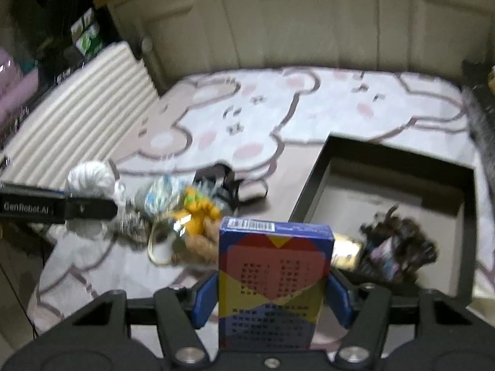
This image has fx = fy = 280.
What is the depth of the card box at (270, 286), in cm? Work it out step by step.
Physical span: about 4.5 cm
Opposite edges: (218, 283), (324, 291)
Span in pixels = sqrt((324 - 218)^2 + (291 - 283)^2) = 106 px
Distance from the camera = focal length * physical span / span in pixels = 280 * 4.5 / 106 = 11.9 cm
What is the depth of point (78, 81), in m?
0.45
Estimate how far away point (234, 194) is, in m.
0.35
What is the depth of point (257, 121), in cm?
50.6
